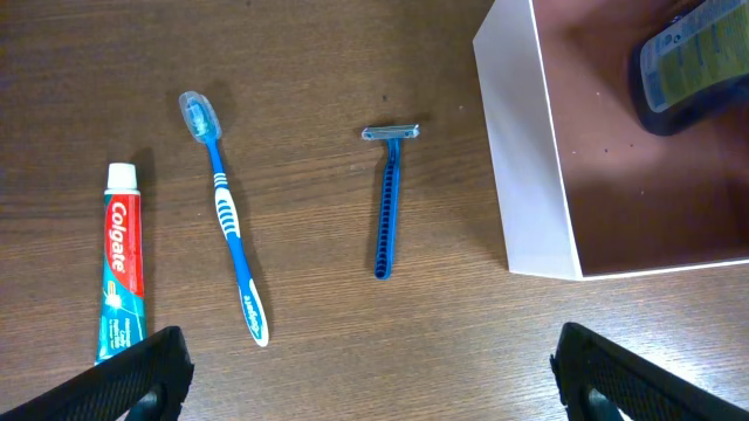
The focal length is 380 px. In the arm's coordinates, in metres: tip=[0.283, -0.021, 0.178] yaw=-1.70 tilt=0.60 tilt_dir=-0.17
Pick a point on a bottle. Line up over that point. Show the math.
Bottle: at (691, 63)
Going straight down, the gripper lands at: (366, 292)
Gap right in the image: about 0.216 m
Gap up in the image: about 0.158 m
Image right, in the arm's axes = (cos(yaw), sin(yaw)) = (cos(-1.70), sin(-1.70)) = (-0.129, -0.992)
Image up, in the arm's axes = (-sin(yaw), cos(yaw)) = (0.992, -0.129)
Move = gap right * image right + gap up * image up = 0.216 * (-0.129, -0.992) + 0.158 * (0.992, -0.129) = (0.129, -0.235) m
Target = tip + move = (0.283, -0.021) + (0.129, -0.235) = (0.412, -0.256) m
Distance to move = sqrt(0.129^2 + (-0.235)^2) = 0.268 m
Lined up before moving (within 0.02 m)? 0.268 >= 0.02, so no
